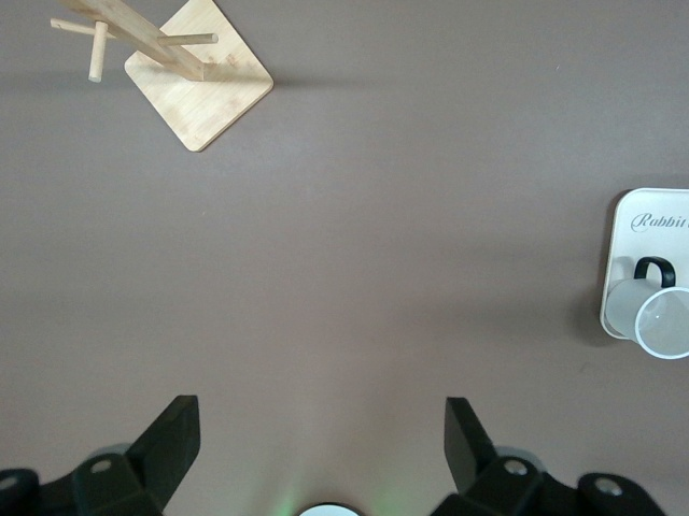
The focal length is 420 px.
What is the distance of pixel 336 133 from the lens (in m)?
0.601

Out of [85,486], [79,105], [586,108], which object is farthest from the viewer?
[79,105]

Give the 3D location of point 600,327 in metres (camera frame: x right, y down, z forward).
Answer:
(0.380, 0.098, 0.623)

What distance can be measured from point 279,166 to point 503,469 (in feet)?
1.845

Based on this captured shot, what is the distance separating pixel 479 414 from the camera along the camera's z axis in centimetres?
65.7

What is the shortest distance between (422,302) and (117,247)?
0.480m

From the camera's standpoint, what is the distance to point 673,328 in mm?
571

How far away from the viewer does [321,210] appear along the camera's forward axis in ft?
2.034

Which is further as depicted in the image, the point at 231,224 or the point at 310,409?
the point at 310,409

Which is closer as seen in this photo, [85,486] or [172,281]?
[85,486]

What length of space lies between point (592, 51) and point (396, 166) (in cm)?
30.5

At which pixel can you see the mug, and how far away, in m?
[659, 316], 0.606 m

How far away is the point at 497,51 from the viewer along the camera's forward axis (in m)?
0.570

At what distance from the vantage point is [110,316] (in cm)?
66.8

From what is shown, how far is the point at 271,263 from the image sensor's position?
0.638 m

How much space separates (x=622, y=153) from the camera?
58.2 cm

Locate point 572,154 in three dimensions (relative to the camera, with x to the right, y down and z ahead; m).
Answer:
(0.317, -0.154, 0.586)

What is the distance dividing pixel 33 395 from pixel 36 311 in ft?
0.487
